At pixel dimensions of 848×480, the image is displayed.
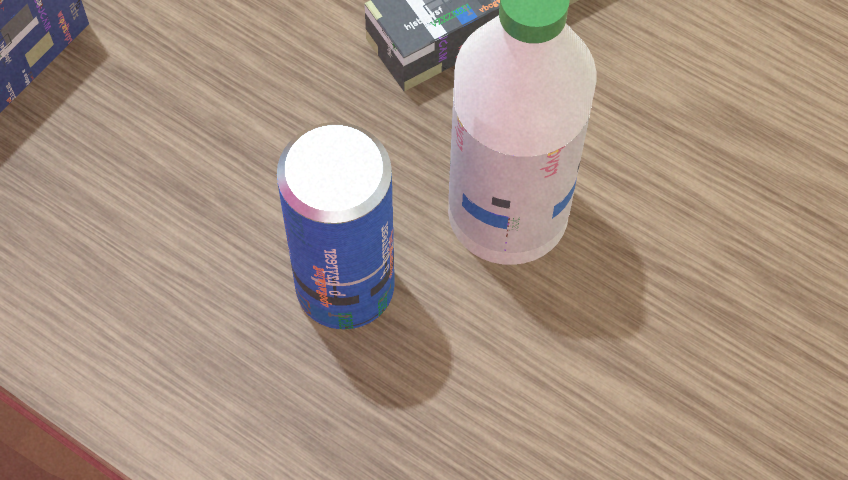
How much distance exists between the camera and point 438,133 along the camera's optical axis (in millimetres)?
864

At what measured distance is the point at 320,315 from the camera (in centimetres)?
79.6

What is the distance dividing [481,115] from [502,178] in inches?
1.91

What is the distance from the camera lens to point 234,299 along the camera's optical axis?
81.8cm

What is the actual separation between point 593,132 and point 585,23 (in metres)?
0.074

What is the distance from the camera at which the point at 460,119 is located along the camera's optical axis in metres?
0.727

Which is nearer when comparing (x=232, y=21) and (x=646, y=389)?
(x=646, y=389)

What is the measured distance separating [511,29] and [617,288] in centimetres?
20.8

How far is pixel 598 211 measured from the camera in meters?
0.843

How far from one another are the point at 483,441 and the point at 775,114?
0.259 meters

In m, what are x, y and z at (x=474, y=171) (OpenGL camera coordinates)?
(0.025, 0.034, -0.751)

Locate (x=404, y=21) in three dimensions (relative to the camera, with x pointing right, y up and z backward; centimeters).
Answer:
(-1.1, 12.2, -85.2)

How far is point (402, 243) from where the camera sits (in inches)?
32.80

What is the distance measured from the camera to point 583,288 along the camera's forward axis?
0.822 meters

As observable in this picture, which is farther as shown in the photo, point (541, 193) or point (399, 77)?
point (399, 77)

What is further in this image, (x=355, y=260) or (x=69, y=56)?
(x=69, y=56)

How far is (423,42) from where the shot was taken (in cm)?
84.6
